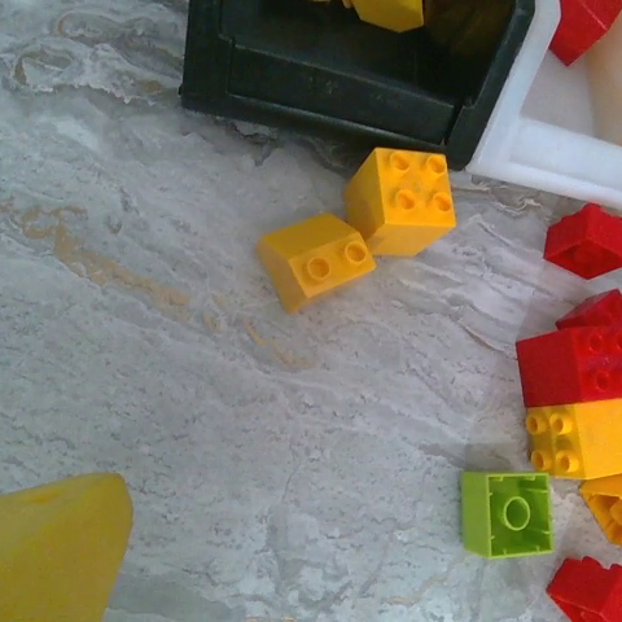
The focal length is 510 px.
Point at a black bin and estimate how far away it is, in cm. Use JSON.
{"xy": [298, 64], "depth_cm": 18.5}
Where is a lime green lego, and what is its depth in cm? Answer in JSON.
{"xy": [506, 506], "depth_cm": 20.3}
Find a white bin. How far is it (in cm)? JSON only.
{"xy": [612, 130], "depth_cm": 29.5}
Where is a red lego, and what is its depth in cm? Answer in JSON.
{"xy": [592, 242], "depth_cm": 24.5}
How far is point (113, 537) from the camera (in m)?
0.089
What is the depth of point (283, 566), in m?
0.186
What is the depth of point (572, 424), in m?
0.216
